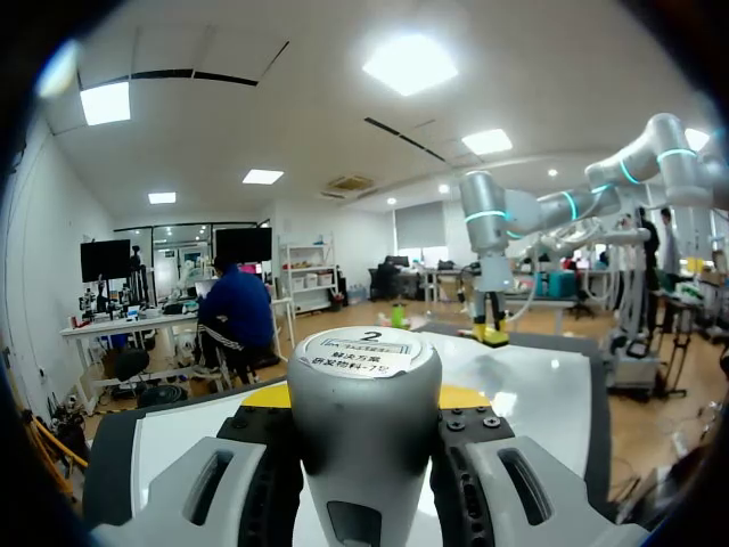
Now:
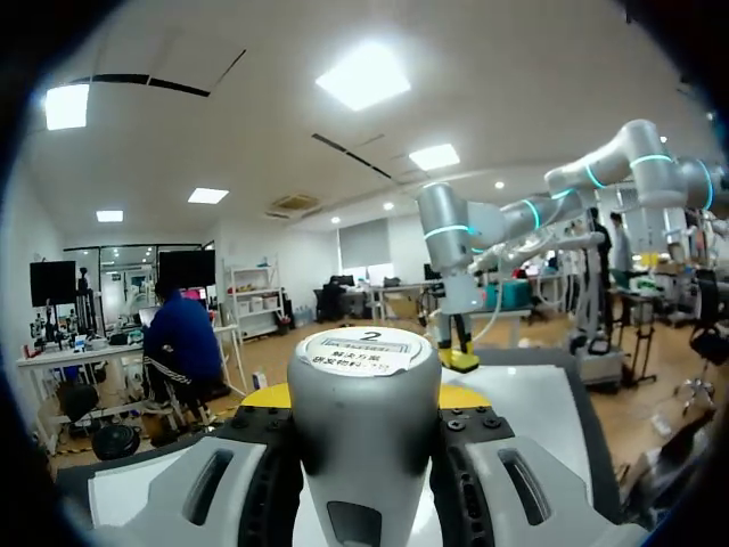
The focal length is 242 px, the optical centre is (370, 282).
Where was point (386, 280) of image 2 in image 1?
[441, 263]
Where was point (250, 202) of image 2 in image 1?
[305, 183]
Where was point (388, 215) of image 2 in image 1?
[444, 199]
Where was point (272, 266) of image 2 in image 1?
[328, 244]
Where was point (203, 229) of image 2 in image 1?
[258, 208]
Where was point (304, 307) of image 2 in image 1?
[358, 285]
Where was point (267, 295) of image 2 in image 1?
[321, 272]
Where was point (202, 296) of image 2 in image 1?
[258, 271]
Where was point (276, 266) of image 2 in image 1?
[331, 244]
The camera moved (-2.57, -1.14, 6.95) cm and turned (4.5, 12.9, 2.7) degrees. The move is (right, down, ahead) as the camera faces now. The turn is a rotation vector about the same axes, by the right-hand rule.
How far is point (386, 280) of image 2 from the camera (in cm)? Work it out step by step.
Same point in image 1: (441, 263)
Lens distortion: small
Corrected for the turn = (441, 263) rotated by (-4.5, -12.9, -2.7) degrees = (384, 281)
Disparity in x = 384 - 386 = -2 px, too small to triangulate
Depth by eye: about 549.6 cm
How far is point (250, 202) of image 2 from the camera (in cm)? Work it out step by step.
Same point in image 1: (305, 183)
Lens distortion: too large to triangulate
Depth by eye: about 378.4 cm
